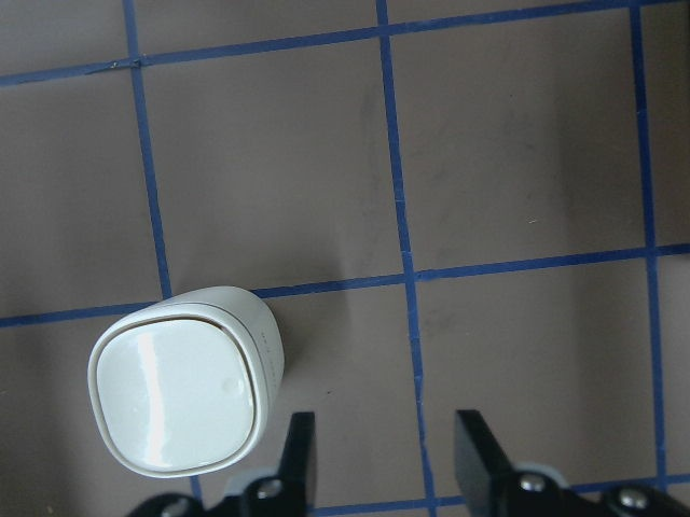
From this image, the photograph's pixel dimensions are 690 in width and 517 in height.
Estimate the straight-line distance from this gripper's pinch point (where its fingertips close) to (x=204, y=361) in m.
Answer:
0.239

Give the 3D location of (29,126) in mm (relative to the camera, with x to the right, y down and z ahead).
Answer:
(-313, -125, 482)

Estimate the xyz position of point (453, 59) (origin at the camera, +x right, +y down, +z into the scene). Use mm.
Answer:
(95, -183, 466)

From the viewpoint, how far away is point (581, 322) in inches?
19.28

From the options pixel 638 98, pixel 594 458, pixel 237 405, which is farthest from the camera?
pixel 594 458

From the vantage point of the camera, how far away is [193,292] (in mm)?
462

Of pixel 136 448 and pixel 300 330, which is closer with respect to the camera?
pixel 136 448

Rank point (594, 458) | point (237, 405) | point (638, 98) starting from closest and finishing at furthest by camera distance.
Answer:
point (237, 405), point (638, 98), point (594, 458)

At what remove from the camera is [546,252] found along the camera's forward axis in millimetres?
483

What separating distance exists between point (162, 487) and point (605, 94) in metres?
0.593

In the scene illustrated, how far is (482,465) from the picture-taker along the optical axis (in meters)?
0.126

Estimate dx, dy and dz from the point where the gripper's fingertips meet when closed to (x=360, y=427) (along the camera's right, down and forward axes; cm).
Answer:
(-0.2, 11.5, 34.8)

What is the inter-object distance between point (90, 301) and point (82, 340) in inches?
1.69

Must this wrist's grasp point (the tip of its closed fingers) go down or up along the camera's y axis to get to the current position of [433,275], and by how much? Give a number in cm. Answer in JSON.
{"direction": "up", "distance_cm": 4.0}

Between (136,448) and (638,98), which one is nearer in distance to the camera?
(136,448)

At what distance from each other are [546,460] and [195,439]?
0.348 metres

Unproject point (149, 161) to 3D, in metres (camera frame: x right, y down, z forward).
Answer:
(-0.196, -0.091, 0.483)

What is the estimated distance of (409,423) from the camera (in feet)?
1.660

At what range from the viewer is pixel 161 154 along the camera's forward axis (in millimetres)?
482

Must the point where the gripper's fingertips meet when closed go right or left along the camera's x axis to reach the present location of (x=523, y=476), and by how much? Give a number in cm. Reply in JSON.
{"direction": "right", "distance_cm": 2.9}

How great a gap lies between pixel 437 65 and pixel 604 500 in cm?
42.9

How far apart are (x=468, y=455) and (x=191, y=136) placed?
423 millimetres

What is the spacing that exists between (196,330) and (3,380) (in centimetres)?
30.2

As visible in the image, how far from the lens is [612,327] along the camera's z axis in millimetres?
489

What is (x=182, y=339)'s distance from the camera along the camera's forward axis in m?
0.364

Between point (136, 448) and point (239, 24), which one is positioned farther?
point (239, 24)

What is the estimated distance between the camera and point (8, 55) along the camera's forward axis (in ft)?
1.560
